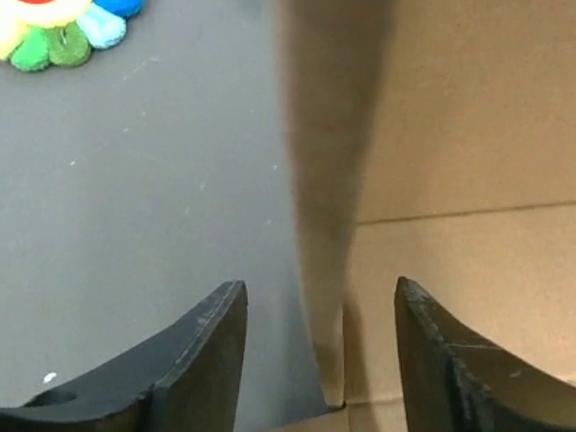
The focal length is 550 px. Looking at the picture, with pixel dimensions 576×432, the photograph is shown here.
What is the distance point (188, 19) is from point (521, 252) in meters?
0.16

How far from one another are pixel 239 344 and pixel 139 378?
0.06m

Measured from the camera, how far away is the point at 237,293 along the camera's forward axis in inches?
5.49

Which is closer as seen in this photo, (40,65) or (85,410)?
(85,410)

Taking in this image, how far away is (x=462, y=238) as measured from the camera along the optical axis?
0.614 feet

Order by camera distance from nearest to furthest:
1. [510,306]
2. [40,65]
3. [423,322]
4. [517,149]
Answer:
[423,322] → [517,149] → [510,306] → [40,65]

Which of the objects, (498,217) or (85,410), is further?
(498,217)

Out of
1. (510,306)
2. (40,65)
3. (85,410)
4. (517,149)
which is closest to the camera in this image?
(85,410)

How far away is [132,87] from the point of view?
22.3 cm

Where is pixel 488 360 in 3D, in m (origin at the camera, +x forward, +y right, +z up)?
(0.089, 0.033, -0.024)

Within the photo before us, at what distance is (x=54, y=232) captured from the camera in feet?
0.66

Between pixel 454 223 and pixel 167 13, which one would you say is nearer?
pixel 454 223

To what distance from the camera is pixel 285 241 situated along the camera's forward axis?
19.2 centimetres

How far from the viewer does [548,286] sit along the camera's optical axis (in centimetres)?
17.8

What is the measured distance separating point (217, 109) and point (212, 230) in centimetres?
5.0

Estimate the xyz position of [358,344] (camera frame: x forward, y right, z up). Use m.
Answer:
(0.176, 0.023, -0.041)

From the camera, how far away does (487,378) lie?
8.1 cm

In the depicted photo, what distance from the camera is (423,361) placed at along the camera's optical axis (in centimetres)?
10.7

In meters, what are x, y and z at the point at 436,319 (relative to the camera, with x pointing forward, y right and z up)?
(0.112, 0.031, -0.021)

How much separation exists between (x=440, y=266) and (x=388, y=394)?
0.05 m

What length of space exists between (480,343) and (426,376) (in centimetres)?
1.3

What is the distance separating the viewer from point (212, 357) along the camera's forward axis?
0.11 m

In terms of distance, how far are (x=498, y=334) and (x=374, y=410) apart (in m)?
0.05
